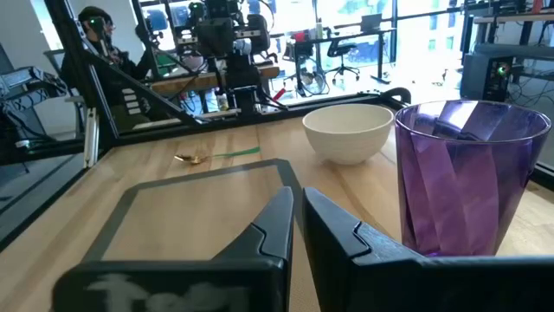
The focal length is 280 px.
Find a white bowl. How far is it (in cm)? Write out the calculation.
Position in the image: (358, 134)
Opposite edges: (306, 134), (388, 134)
Size in the image = 388 - 306 = 82 px
Physical size ≈ 12.9 cm
Depth = focal length · physical size / size in the image = 280 · 12.9 / 82 = 44.0 cm
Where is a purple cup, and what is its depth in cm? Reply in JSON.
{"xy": [497, 148], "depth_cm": 15.6}
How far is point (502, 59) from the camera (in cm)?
276.4
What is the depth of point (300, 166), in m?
0.491
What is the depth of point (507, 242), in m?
0.285
